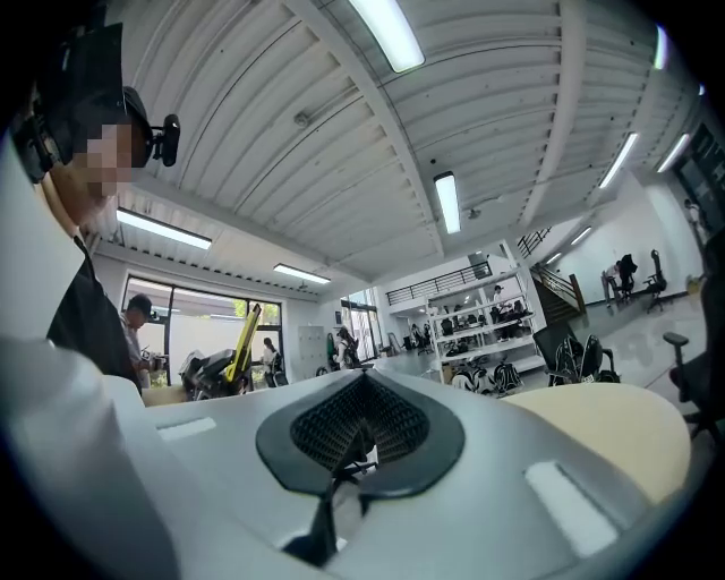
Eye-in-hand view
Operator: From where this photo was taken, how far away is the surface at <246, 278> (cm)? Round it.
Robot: around 335 cm
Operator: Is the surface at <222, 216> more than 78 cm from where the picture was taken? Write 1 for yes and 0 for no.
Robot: 1
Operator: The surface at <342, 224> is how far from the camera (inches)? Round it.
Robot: around 94 in
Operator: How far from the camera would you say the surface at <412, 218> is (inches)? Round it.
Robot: around 97 in
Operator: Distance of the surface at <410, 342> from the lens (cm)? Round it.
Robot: around 680 cm
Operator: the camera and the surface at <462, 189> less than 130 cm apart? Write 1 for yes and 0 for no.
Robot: 0
